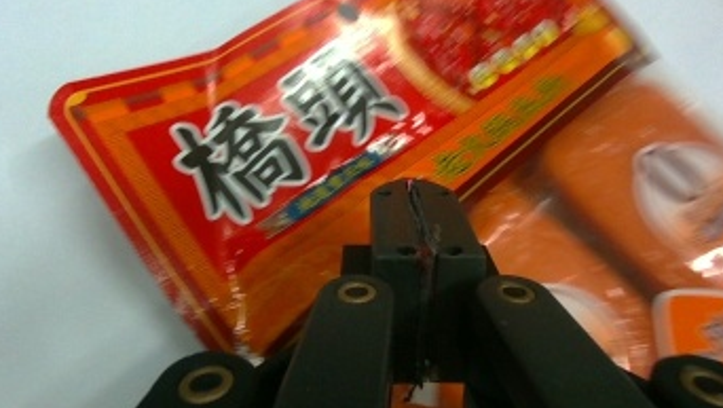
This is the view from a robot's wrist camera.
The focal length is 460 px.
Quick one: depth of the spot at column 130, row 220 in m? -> about 0.108 m
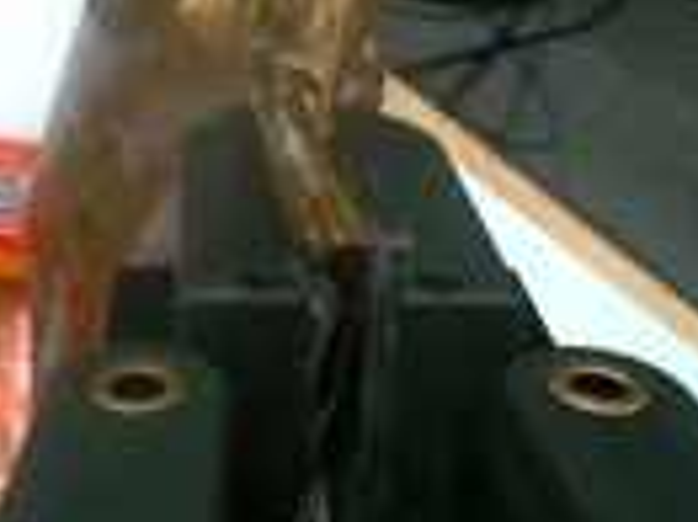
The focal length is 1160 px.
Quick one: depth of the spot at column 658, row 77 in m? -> about 1.806 m
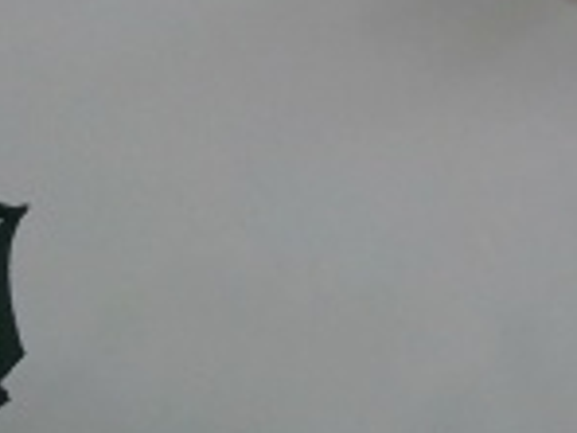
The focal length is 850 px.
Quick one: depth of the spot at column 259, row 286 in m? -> about 0.216 m
